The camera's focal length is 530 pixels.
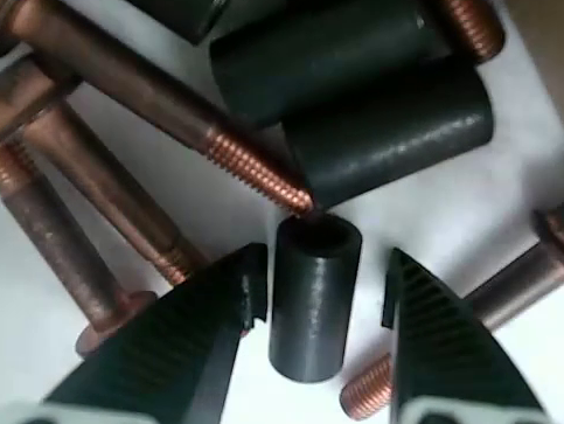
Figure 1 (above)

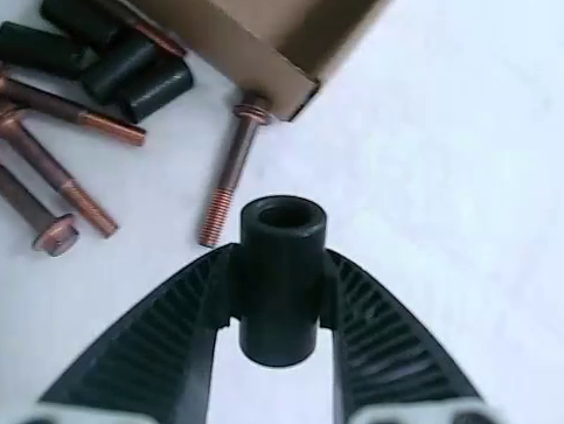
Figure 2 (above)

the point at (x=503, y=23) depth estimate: 11.6 inches
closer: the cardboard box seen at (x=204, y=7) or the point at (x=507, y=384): the cardboard box seen at (x=204, y=7)
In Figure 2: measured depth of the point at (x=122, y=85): 9.1 inches
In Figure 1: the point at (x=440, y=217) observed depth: 4.7 inches
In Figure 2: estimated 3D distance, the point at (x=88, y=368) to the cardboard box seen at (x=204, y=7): 6.8 inches
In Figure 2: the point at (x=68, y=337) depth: 8.9 inches
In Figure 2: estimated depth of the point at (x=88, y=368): 3.6 inches
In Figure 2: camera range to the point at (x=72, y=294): 9.0 inches
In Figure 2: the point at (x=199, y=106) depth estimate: 9.8 inches
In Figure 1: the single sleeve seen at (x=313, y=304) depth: 4.5 inches
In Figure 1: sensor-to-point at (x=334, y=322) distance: 4.6 inches
